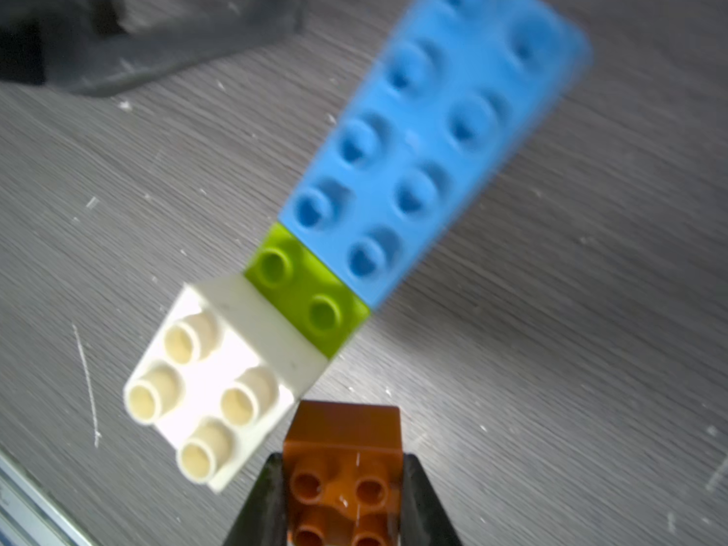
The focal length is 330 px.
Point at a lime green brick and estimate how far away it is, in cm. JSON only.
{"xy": [303, 289], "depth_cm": 8.8}
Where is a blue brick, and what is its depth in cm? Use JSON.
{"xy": [477, 65], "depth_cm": 7.4}
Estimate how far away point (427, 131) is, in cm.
7.8
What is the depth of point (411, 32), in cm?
7.6
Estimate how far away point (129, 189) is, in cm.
18.6
